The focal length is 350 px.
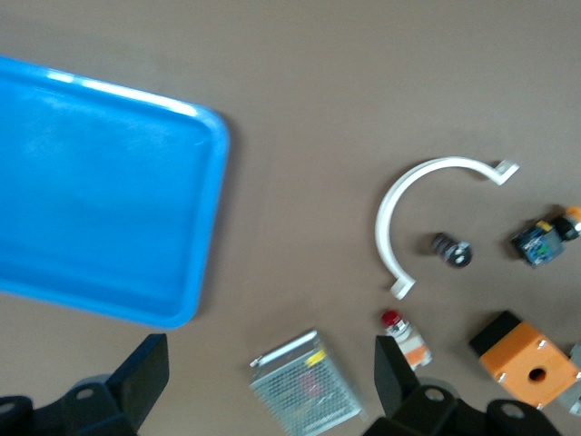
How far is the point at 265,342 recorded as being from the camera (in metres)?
0.461

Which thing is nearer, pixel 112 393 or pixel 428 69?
pixel 112 393

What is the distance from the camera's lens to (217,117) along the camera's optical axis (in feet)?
1.192

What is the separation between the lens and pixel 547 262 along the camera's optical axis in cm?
40.5

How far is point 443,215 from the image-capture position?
42.1 cm

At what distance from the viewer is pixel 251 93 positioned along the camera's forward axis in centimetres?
38.8

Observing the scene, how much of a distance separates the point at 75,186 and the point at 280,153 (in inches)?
9.67

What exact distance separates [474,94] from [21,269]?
0.575m

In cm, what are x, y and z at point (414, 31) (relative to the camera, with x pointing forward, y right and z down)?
(37.3, 12.9, -20.3)

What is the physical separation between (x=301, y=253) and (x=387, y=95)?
0.206 meters

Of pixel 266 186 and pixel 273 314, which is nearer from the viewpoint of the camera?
pixel 266 186

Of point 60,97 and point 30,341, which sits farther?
point 30,341

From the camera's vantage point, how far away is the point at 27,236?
42.8cm

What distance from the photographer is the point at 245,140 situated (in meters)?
0.400

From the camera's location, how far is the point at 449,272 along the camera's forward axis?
437 mm

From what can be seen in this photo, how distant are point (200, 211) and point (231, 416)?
0.300 meters

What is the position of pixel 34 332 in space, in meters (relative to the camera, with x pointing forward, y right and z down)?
(0.461, -0.341, 0.147)
